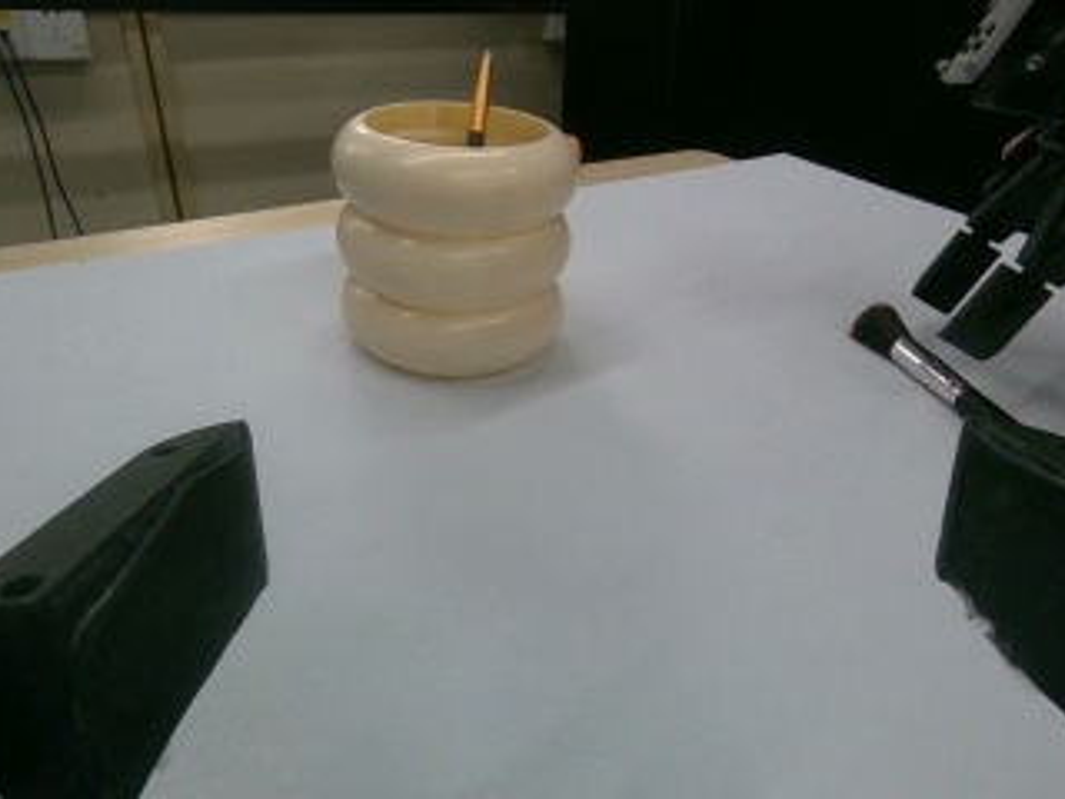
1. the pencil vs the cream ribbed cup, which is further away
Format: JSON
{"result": "pencil"}
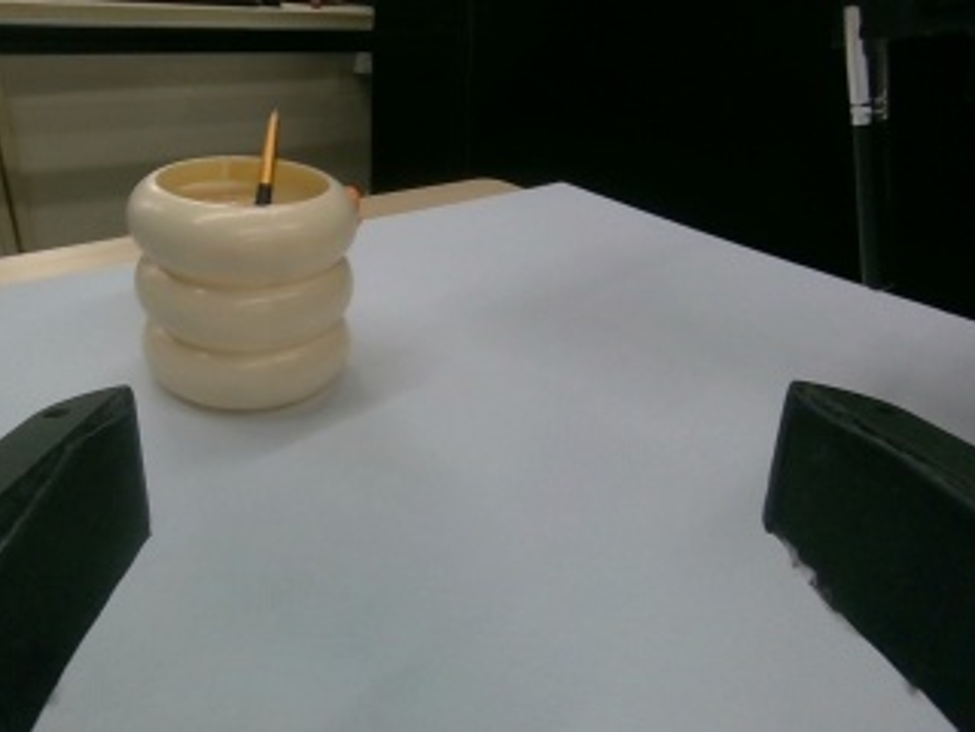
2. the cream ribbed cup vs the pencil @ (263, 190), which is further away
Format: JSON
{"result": "pencil"}
